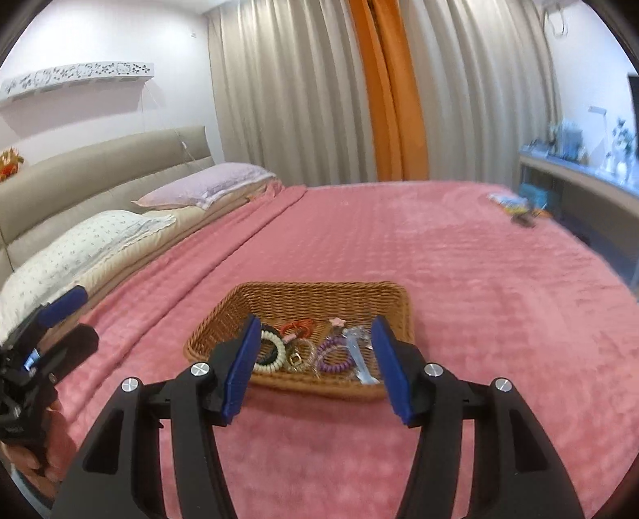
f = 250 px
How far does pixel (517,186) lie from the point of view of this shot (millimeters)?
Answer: 1538 mm
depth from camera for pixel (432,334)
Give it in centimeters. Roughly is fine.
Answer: 33 cm
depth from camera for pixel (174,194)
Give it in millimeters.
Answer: 928 mm
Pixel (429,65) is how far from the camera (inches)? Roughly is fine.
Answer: 53 in
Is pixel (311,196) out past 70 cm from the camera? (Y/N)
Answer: Y
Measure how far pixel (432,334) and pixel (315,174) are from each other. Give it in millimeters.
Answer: 1888 mm
